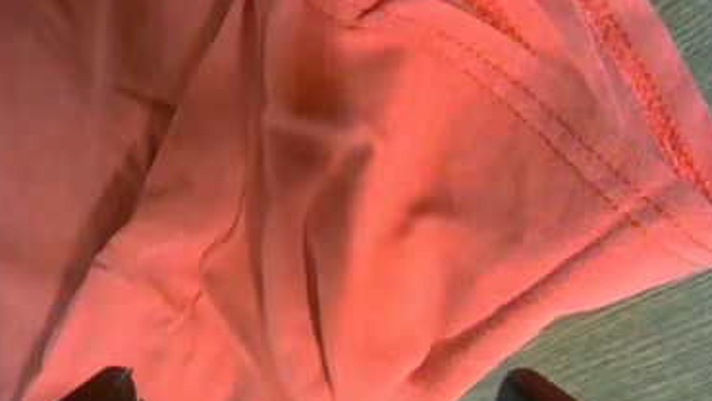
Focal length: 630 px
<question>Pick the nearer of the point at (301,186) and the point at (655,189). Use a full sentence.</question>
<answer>For the point at (301,186) versus the point at (655,189), closer to the camera is the point at (655,189).</answer>
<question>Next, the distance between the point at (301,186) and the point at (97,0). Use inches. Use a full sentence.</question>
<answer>The point at (301,186) and the point at (97,0) are 4.2 inches apart.</answer>
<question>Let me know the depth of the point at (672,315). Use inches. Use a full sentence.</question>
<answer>The distance from the camera to the point at (672,315) is 7.3 inches.</answer>
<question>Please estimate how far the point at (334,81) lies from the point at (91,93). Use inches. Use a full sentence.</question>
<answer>The point at (91,93) lies at a distance from the point at (334,81) of about 4.3 inches.</answer>
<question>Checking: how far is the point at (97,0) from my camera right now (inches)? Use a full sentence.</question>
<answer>The z-distance from the camera to the point at (97,0) is 8.4 inches.</answer>
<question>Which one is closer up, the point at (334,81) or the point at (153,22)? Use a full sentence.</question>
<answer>Between the point at (334,81) and the point at (153,22), the one that comes first in depth is the point at (334,81).</answer>
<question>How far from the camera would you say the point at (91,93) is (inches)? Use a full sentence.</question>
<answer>Looking through the camera, the point at (91,93) is about 8.8 inches away.</answer>
